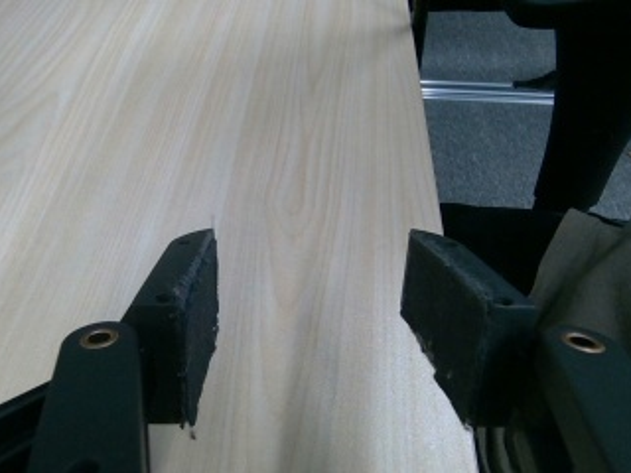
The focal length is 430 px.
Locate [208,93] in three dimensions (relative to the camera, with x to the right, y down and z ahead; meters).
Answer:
(-0.069, -0.091, 0.268)

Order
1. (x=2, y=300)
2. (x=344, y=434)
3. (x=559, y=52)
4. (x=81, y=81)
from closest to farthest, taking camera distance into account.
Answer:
(x=344, y=434) < (x=2, y=300) < (x=81, y=81) < (x=559, y=52)

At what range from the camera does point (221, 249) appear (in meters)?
0.197

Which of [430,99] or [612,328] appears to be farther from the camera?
[430,99]

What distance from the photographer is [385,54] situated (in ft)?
0.972

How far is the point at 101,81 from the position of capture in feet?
0.898

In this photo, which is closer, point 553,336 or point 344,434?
point 553,336

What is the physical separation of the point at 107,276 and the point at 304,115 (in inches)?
5.69

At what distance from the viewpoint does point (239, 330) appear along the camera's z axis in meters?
0.174

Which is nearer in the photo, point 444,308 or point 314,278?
point 444,308

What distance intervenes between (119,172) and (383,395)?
17.5 cm

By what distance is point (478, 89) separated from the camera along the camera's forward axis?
4.550 ft

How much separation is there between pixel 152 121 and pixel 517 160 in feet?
3.799

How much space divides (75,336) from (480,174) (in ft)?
3.984

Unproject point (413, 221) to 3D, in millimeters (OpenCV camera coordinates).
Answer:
(46, -7, 211)

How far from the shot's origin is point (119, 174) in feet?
0.736

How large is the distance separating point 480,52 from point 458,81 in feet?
0.649

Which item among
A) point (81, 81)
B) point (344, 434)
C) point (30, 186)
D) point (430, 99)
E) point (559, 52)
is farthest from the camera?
point (430, 99)

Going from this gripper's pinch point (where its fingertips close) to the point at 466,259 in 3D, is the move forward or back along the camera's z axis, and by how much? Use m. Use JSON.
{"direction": "back", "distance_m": 0.023}

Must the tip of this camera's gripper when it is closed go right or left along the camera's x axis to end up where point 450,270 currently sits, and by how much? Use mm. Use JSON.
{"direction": "right", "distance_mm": 28}

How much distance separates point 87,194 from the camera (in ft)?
0.707

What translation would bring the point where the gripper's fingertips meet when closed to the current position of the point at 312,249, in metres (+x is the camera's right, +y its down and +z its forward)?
(0.000, -0.002, 0.085)

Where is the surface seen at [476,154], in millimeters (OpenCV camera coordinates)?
(436, -224, 1218)

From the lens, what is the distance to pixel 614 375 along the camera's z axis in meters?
0.064

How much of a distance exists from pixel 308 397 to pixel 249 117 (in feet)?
0.545

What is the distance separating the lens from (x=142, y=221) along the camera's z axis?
20.6cm

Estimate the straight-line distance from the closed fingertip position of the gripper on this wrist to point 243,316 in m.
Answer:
0.075
